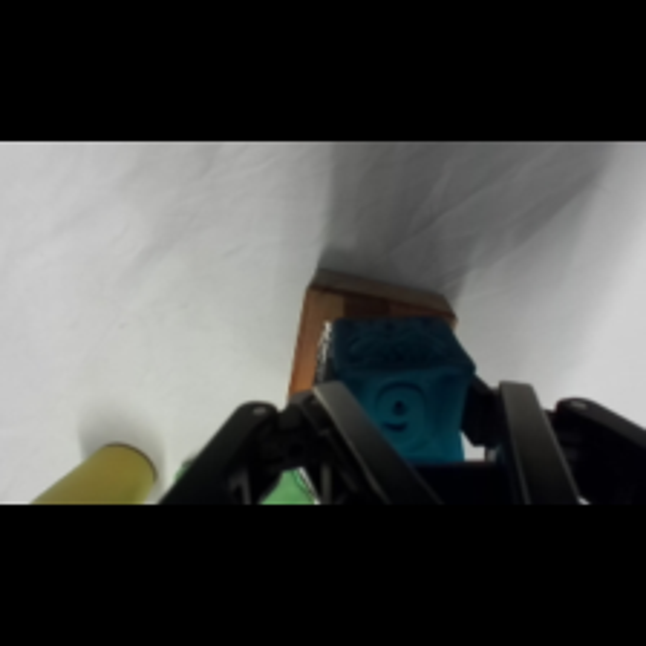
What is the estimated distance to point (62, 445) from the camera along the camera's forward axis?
0.314 meters

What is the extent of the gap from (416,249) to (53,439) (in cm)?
34.9

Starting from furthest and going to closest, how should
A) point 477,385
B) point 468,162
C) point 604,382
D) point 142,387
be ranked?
point 142,387 > point 604,382 > point 468,162 > point 477,385

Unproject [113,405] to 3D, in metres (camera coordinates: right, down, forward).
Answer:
(-0.175, 0.065, 0.290)

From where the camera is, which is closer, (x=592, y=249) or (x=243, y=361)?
(x=592, y=249)

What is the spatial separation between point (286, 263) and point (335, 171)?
0.064m

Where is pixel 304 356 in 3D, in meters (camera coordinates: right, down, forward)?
(-0.012, 0.017, 0.209)

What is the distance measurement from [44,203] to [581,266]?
1.135 ft

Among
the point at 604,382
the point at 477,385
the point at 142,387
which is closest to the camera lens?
the point at 477,385

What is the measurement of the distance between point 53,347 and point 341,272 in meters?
0.236

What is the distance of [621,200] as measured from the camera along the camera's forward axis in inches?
7.69

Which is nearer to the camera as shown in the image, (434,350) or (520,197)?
(434,350)

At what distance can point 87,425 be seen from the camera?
0.990 feet

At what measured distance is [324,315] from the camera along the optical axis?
19.8cm

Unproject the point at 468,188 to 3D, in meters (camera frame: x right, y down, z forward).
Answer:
(0.083, -0.080, 0.202)

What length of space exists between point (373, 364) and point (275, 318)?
12.4 cm

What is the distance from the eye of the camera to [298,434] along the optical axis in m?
0.108

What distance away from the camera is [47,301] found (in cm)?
26.1

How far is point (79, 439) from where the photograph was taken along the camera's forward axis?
1.014ft

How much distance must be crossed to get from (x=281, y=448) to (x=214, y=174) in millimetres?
178

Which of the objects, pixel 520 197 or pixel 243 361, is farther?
pixel 243 361

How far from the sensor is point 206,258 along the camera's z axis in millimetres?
234

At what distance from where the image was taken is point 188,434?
0.960 feet
